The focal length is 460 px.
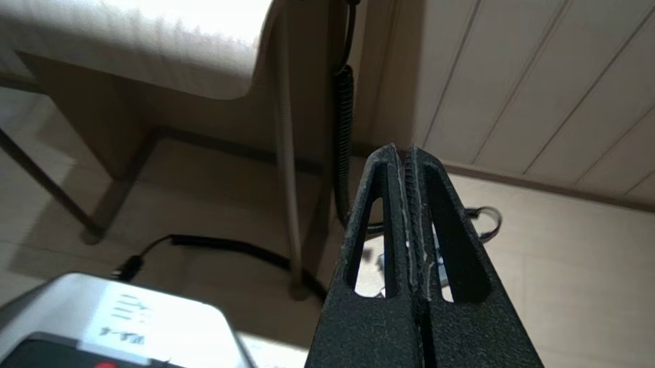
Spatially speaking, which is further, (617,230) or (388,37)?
(617,230)

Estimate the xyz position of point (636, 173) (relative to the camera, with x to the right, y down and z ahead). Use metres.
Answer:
(0.749, -0.026, 1.047)

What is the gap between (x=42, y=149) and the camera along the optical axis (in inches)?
49.34

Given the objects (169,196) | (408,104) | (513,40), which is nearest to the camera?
(513,40)

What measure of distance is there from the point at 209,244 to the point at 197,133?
31.0cm

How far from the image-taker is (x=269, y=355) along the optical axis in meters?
1.02

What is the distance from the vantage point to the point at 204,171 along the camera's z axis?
1.21m

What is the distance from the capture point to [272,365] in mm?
1008

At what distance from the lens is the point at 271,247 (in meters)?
1.12

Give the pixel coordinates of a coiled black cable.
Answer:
(342, 124)

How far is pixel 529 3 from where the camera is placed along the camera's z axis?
0.69m

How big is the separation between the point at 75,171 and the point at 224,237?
1.453 feet

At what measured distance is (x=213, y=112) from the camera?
113.2cm

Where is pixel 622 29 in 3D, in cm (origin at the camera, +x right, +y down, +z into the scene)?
(48.8, -25.6, 71.0)

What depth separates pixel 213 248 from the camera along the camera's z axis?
1115 mm

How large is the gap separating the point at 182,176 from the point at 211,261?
0.819ft

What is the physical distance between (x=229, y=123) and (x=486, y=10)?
0.68 metres

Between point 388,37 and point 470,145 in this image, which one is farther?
point 470,145
